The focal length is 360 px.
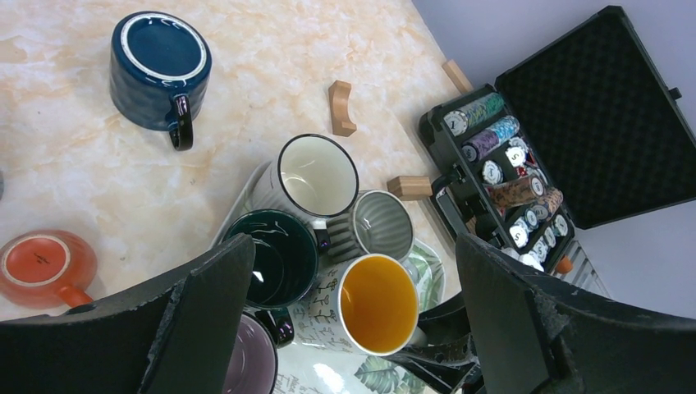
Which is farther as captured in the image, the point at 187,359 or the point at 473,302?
the point at 473,302

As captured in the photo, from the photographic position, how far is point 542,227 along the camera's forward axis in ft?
2.03

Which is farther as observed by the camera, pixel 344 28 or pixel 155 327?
pixel 344 28

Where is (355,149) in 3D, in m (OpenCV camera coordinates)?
(0.003, -0.069, 0.517)

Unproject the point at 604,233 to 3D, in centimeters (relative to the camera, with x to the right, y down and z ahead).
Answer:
(50.8, 7.4, 71.1)

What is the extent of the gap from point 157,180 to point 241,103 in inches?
5.55

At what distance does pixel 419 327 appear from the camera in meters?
0.35

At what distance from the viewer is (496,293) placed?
10.6 cm

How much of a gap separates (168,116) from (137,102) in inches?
1.16

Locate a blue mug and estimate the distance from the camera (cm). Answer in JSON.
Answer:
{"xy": [160, 66], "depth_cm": 31.7}

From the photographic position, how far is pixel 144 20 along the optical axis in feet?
1.05

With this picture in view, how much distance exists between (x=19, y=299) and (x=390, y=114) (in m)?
0.49

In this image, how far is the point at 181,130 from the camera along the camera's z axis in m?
0.34

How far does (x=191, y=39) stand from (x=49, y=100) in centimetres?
14.8

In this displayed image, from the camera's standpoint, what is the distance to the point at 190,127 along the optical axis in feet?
1.14

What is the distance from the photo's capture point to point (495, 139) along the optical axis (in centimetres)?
59.4

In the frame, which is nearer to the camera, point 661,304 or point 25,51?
point 25,51

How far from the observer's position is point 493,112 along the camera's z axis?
2.064 feet
